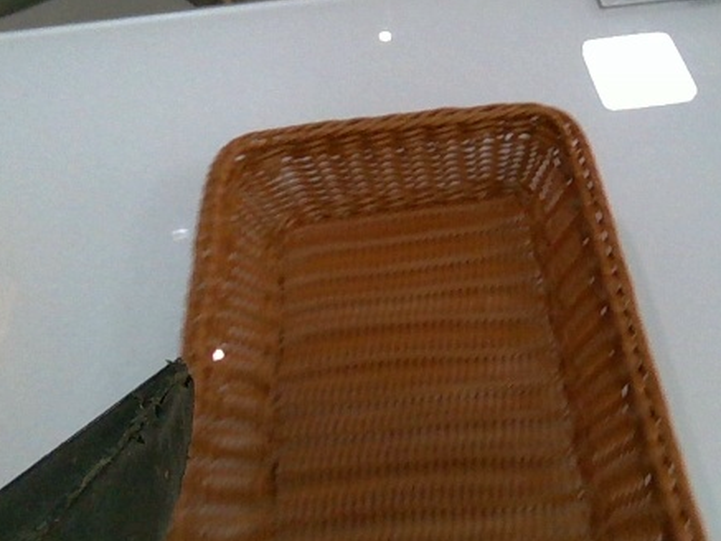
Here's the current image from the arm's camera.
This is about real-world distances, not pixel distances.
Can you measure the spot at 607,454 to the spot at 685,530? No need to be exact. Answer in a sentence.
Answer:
The distance is about 6 centimetres.
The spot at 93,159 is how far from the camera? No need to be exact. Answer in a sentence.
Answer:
The camera is 55 centimetres from the spot at 93,159.
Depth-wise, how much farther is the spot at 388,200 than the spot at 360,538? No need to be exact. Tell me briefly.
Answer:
12 centimetres.
